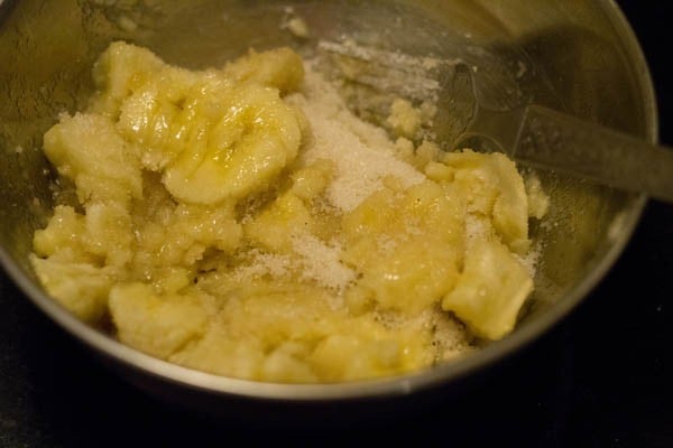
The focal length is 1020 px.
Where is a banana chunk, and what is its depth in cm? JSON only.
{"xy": [202, 121], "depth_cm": 28.9}
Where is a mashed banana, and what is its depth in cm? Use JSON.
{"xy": [274, 226], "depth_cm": 28.2}
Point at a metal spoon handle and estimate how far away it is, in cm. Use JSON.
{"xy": [593, 152], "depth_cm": 25.3}
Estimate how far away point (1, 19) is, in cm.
27.3
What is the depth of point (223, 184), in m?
0.28
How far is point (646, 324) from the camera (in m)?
0.29
